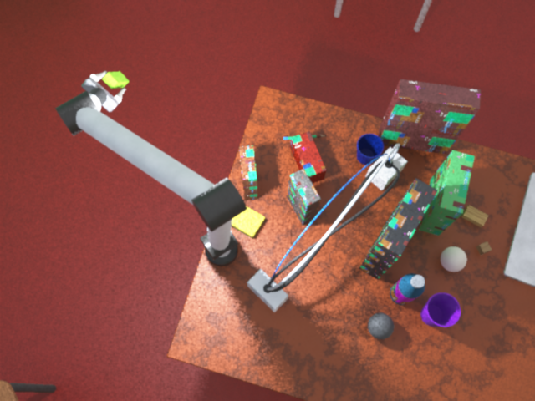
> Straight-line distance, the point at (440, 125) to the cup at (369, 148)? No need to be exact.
0.2 m
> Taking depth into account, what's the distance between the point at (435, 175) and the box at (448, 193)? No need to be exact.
0.2 m
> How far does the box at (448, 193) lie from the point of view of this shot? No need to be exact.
1.4 m
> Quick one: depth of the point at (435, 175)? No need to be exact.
1.6 m
